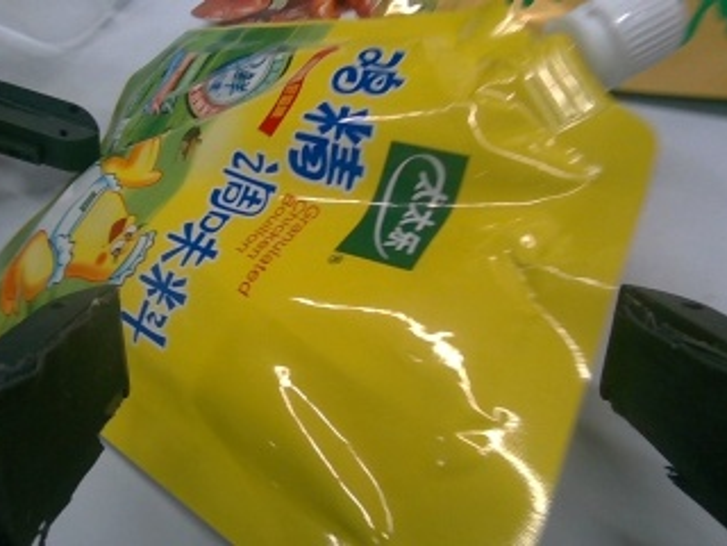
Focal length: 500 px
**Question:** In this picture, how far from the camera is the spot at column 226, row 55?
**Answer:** 17.2 centimeters

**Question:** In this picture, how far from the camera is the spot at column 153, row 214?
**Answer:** 13.8 centimeters

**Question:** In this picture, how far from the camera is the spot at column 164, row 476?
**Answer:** 12.7 centimeters

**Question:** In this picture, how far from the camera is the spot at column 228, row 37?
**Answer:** 18.3 centimeters

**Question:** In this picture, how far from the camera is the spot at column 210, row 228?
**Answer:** 13.0 centimeters

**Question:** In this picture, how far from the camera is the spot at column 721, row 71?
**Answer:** 14.5 centimeters

